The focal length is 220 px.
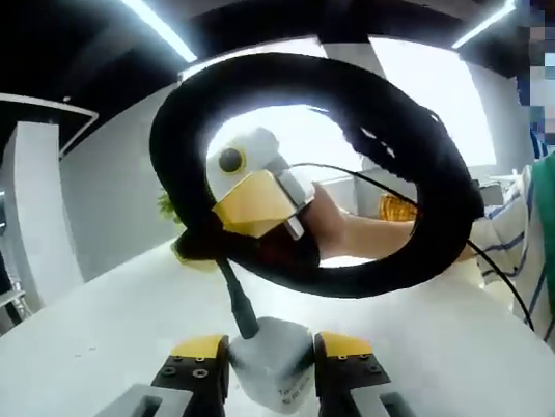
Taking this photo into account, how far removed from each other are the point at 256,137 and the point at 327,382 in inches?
7.62

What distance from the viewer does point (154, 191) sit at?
2.294 metres

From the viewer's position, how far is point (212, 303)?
1.137ft

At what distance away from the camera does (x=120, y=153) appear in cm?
224.6

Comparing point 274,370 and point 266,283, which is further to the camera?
point 266,283

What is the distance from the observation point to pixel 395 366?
136 mm

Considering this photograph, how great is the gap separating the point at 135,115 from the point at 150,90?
375 mm

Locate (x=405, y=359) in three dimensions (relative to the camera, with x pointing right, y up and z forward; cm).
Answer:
(12.0, -13.2, 14.0)

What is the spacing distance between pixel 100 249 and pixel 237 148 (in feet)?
11.071

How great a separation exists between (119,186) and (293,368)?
3.012 meters

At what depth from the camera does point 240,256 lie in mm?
83

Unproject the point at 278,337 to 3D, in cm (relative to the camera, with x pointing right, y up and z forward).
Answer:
(0.1, -6.4, 9.6)

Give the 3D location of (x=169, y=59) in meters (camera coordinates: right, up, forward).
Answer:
(-1.191, 1.778, 1.884)

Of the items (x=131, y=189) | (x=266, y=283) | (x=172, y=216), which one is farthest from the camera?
(x=131, y=189)

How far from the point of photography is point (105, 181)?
227.6 centimetres

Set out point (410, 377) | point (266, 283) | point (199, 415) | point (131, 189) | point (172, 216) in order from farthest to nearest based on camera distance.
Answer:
point (131, 189)
point (172, 216)
point (266, 283)
point (410, 377)
point (199, 415)

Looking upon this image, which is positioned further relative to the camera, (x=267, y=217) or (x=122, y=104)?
(x=122, y=104)

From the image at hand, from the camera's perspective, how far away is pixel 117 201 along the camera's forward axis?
2.303 m

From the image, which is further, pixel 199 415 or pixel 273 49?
pixel 273 49

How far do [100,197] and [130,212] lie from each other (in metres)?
0.623

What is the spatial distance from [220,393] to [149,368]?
0.219 metres

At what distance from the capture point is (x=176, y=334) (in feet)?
0.835

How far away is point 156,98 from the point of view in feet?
7.172
